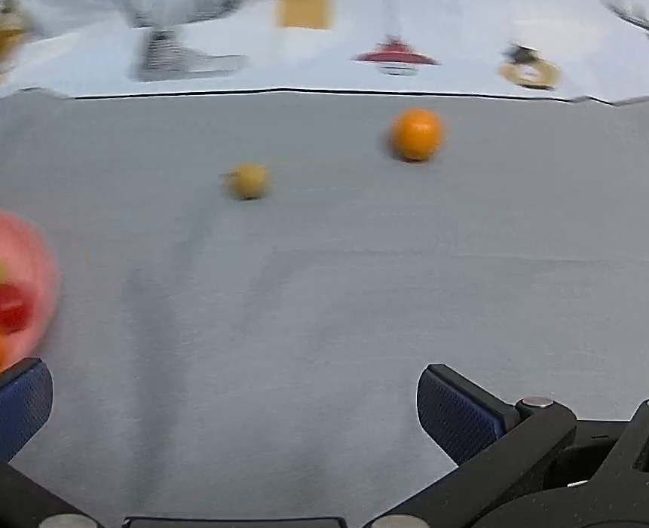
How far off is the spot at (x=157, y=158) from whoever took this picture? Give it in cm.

approximately 44.1 cm

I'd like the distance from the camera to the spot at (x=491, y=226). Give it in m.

approximately 0.374 m

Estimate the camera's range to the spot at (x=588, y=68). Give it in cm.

approximately 52.4 cm

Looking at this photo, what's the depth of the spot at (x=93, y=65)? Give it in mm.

approximately 552 mm

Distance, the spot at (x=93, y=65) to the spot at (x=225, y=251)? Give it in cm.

approximately 33.5 cm

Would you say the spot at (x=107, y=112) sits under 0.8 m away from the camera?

yes

